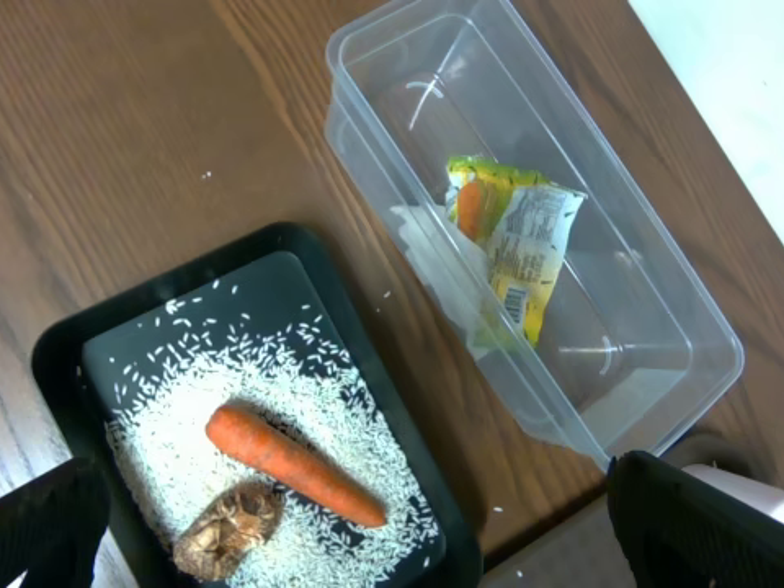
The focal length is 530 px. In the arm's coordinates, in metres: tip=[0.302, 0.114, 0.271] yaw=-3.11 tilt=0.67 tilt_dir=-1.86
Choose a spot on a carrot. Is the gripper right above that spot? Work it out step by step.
Carrot: pixel (242, 433)
Spot straight below the gripper: (257, 411)
Gap right in the image ≈ -0.010 m
Gap up in the image ≈ -0.013 m
Image right, in the arm's axes = (cos(yaw), sin(yaw)) = (cos(-3.11), sin(-3.11)) = (-1.000, -0.032)
Image up, in the arm's axes = (-sin(yaw), cos(yaw)) = (0.032, -1.000)
Move = gap right * image right + gap up * image up = -0.010 * (-1.000, -0.032) + (-0.013) * (0.032, -1.000) = (0.010, 0.013) m
Goal = tip + move = (0.302, 0.114) + (0.010, 0.013) = (0.312, 0.127) m
Distance to move = sqrt(0.010^2 + 0.013^2) = 0.016 m
Lined up (within 0.02 m)? 0.016 < 0.02, so yes
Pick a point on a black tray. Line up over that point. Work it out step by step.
Black tray: pixel (82, 400)
Spot straight below the gripper: (257, 411)
Gap right in the image ≈ -0.111 m
Gap up in the image ≈ 0.006 m
Image right, in the arm's axes = (cos(yaw), sin(yaw)) = (cos(-3.11), sin(-3.11)) = (-1.000, -0.032)
Image up, in the arm's axes = (-sin(yaw), cos(yaw)) = (0.032, -1.000)
Move = gap right * image right + gap up * image up = -0.111 * (-1.000, -0.032) + 0.006 * (0.032, -1.000) = (0.111, -0.002) m
Goal = tip + move = (0.302, 0.114) + (0.111, -0.002) = (0.413, 0.112) m
Distance to move = sqrt(0.111^2 + (-0.002)^2) = 0.111 m
Lined up already (within 0.02 m)? 0.111 >= 0.02, so no
